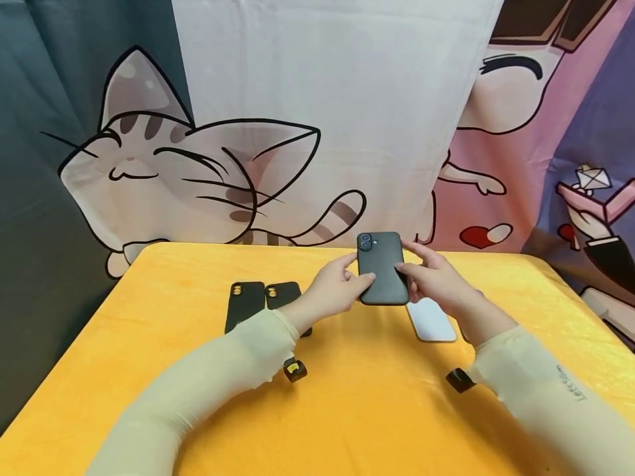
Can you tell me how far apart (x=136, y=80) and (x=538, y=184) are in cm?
82.2

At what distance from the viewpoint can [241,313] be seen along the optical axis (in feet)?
2.003

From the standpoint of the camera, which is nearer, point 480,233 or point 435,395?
point 435,395

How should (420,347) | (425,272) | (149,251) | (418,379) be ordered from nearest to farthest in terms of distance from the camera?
(425,272) → (418,379) → (420,347) → (149,251)

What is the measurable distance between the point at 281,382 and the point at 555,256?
693 mm

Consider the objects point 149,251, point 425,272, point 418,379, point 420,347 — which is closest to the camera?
point 425,272

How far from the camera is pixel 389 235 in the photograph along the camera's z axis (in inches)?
21.87

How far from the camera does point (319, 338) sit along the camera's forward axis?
573 mm

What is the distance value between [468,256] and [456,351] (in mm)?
315

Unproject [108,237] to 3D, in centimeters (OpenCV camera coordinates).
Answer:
(-45.4, -0.1, 63.5)

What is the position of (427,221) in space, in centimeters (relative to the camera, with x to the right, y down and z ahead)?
(25.9, -4.4, 76.4)

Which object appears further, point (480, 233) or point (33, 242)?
point (480, 233)

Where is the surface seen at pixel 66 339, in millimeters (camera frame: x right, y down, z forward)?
(-461, 207, 531)

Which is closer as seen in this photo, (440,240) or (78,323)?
(78,323)

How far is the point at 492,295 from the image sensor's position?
69.3cm

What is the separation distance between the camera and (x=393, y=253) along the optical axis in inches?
21.09

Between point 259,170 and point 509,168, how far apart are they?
51.5 cm

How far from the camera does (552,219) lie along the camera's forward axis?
0.716 metres

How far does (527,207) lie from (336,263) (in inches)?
19.54

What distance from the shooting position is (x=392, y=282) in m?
0.496

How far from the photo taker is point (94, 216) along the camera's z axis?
1.923 ft

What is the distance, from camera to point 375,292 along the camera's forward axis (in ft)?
1.604

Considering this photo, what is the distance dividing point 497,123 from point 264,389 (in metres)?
0.655
